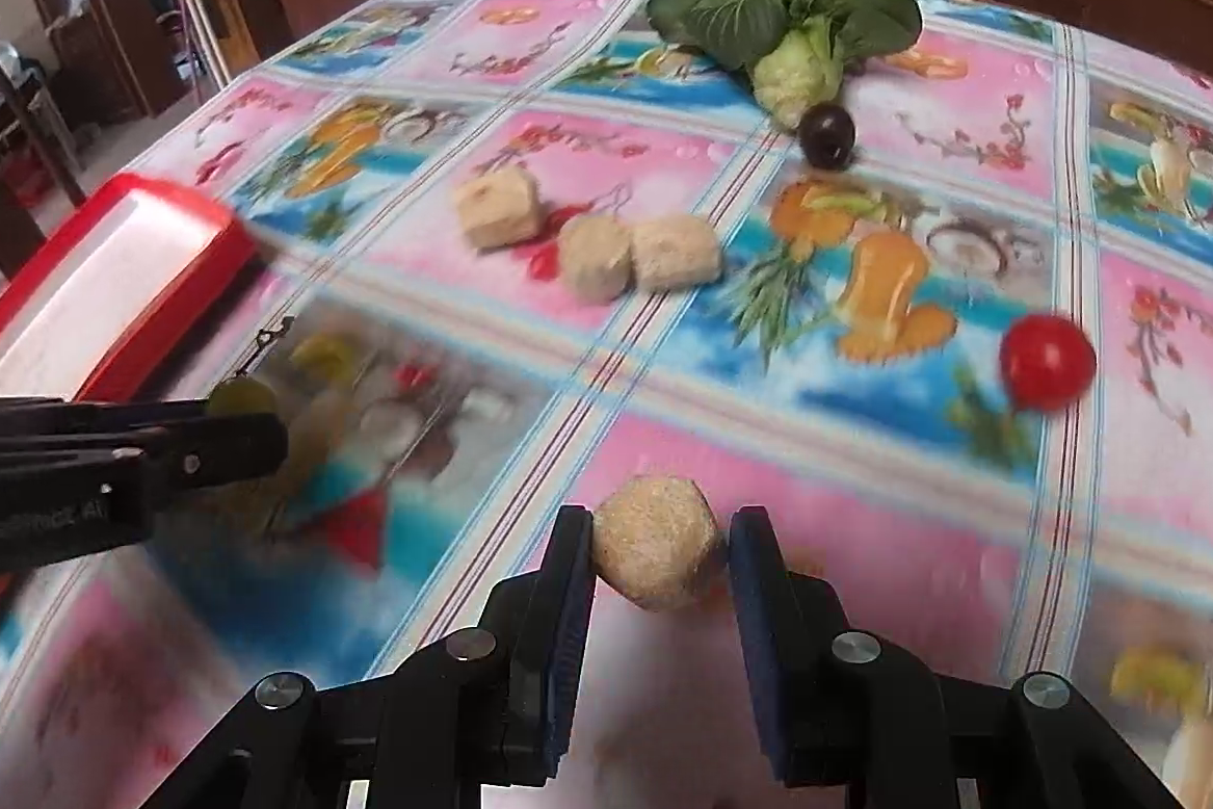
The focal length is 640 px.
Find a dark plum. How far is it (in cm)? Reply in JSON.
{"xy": [827, 135], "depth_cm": 24.3}
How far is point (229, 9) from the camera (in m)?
1.51
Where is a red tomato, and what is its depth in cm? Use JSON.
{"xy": [1048, 362], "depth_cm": 15.8}
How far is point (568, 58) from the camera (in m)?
0.36
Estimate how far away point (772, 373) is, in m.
0.19
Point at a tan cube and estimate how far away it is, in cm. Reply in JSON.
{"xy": [658, 541], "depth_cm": 11.0}
